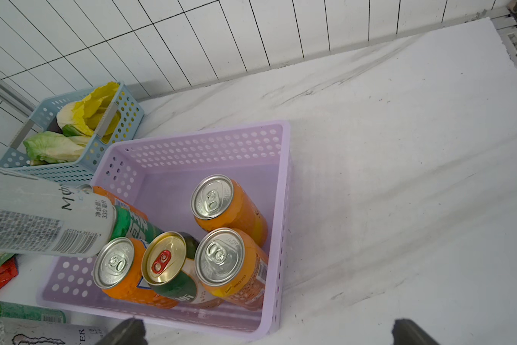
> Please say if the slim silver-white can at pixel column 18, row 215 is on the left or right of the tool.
I'm going with left.
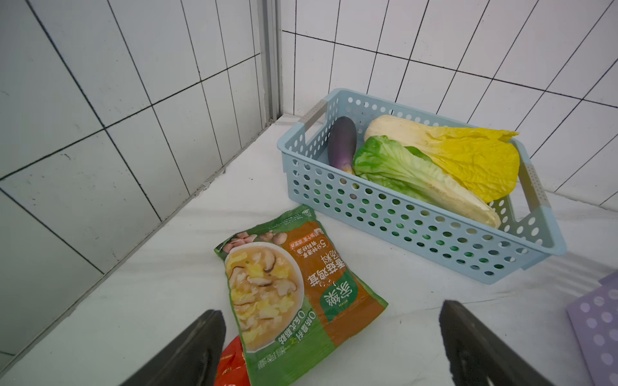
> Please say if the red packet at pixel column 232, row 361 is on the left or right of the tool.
I'm going with left.
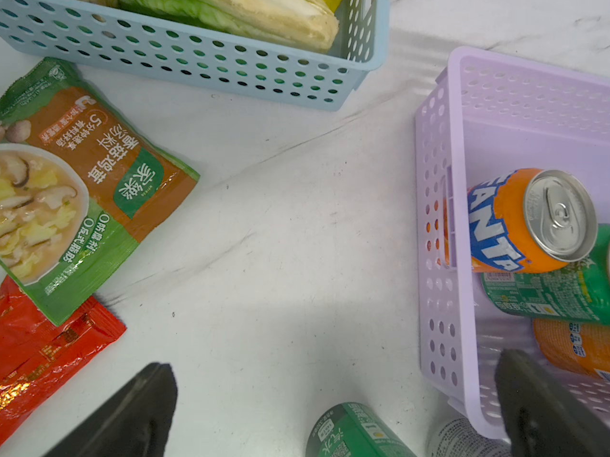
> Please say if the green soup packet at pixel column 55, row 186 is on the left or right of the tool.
I'm going with left.
